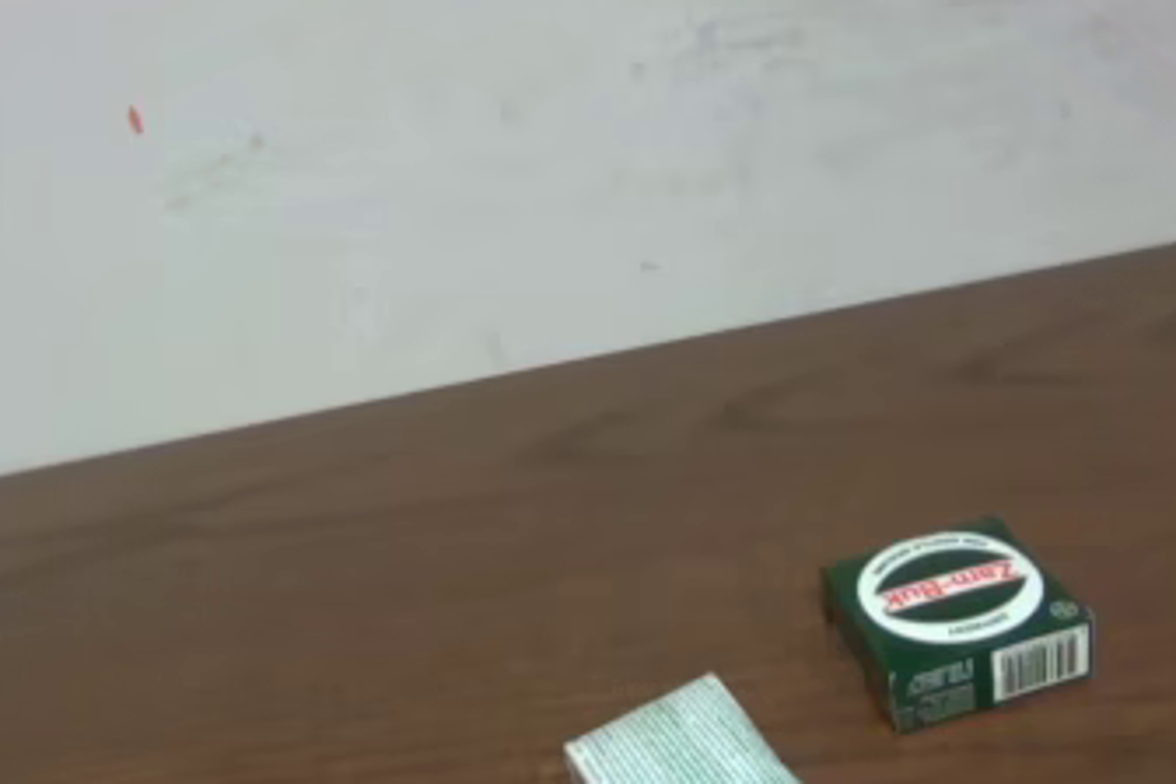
Panning which way, right or left, would bring the green Zam-Buk box at (x=967, y=628) through the centre of the view before it exits? right
To reach the green Zam-Buk box at (x=967, y=628) from the image centre, should the gripper move away from or towards the image's left edge? away from
